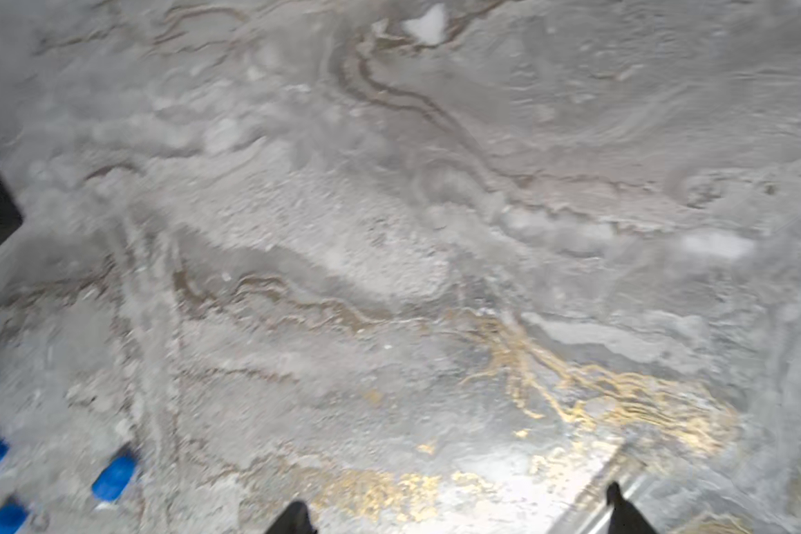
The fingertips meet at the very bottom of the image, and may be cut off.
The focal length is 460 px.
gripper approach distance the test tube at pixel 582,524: 10 cm
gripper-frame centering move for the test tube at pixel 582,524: 6 cm right, 13 cm down
